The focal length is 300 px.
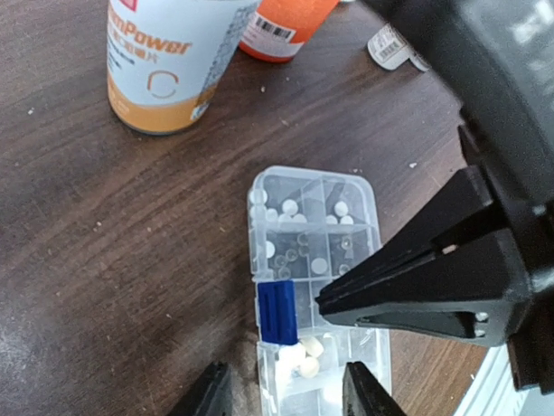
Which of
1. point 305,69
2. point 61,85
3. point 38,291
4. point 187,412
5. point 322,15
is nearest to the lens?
point 187,412

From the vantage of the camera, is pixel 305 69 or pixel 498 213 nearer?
pixel 498 213

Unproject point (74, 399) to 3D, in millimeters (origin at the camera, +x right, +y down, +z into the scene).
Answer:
(-86, 79, 91)

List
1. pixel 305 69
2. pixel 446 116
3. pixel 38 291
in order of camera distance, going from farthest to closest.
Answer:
pixel 446 116
pixel 305 69
pixel 38 291

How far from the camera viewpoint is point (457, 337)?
99 mm

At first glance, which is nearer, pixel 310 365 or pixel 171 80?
pixel 171 80

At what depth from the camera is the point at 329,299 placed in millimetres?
114

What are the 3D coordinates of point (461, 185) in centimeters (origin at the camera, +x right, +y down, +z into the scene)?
(6.0, -0.8, 8.6)

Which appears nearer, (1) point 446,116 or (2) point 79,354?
(2) point 79,354

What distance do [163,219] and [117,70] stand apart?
66 millimetres

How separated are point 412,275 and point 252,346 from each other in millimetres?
81

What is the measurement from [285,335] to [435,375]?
0.145 metres

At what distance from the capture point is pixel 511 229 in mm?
68

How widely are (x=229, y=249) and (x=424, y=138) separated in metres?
0.190

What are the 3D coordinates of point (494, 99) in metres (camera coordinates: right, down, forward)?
(0.026, -0.013, 0.029)

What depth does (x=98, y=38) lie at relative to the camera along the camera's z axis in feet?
0.448

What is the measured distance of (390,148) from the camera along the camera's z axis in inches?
8.17

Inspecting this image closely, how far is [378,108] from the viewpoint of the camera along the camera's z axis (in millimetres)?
216

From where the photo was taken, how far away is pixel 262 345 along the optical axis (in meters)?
0.123

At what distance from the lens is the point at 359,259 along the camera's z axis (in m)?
0.160

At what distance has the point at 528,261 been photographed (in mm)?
61

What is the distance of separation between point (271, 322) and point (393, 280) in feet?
0.163

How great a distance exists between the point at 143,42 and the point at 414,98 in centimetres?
23.8
